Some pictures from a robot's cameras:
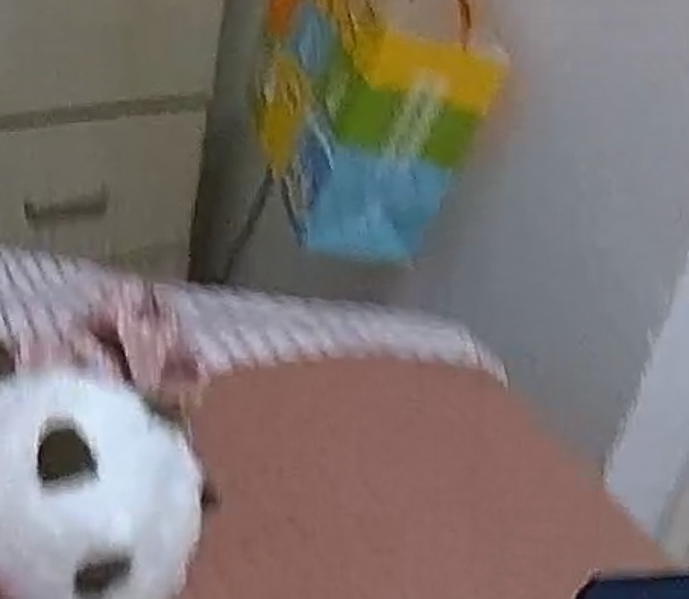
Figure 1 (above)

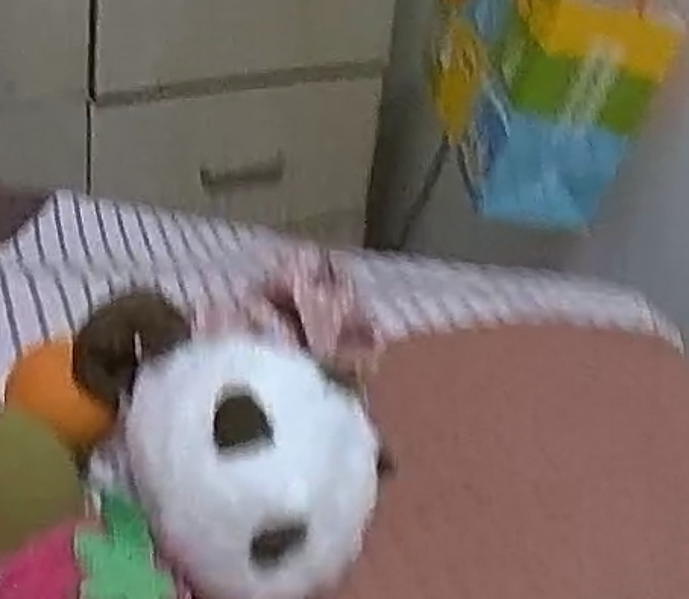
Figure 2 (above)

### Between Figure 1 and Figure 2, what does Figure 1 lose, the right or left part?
left

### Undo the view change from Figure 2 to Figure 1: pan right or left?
left

